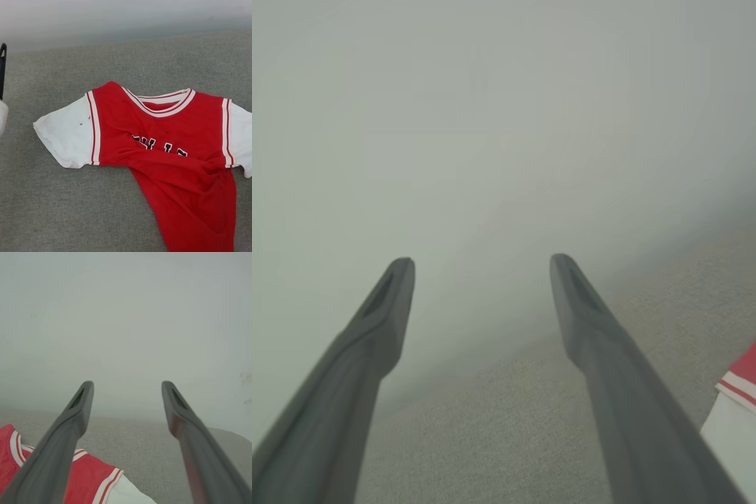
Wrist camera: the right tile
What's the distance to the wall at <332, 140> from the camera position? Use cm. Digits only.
38.4
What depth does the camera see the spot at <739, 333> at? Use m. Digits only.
0.307
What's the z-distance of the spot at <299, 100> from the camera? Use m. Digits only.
0.359
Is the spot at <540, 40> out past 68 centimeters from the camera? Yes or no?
No.
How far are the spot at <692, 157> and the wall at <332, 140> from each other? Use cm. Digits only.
47.6
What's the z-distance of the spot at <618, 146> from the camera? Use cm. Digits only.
45.5
